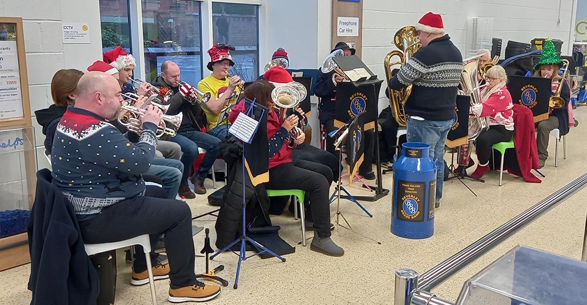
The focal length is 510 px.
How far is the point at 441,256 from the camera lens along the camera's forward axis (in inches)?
125

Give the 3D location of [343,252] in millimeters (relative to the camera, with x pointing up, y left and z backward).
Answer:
(-627, -314, -3225)

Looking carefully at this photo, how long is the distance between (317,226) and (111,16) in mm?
2760

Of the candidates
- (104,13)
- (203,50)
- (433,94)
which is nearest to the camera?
(433,94)

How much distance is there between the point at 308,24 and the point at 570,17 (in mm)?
7663

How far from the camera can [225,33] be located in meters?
5.53

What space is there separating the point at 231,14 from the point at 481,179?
3.08 meters

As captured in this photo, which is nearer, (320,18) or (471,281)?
(471,281)

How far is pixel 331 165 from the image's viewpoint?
3.77 metres

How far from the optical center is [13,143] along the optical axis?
305cm

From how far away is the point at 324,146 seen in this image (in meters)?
5.25

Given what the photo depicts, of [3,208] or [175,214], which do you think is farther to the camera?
[3,208]

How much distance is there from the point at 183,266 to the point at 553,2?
9820 mm

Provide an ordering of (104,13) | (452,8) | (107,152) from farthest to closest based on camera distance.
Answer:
(452,8)
(104,13)
(107,152)

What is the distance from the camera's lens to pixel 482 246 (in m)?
1.26

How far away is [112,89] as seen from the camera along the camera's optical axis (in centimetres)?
229

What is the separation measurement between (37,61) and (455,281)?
2.92m

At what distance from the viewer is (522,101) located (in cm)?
501

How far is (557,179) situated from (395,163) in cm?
234

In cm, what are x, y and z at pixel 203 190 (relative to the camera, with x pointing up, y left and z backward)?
(-33, 78, -447)

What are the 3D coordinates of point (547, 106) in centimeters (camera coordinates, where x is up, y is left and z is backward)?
(45, -247, -500)

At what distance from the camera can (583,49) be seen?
11164 millimetres

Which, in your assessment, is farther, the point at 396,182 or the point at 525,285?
the point at 396,182
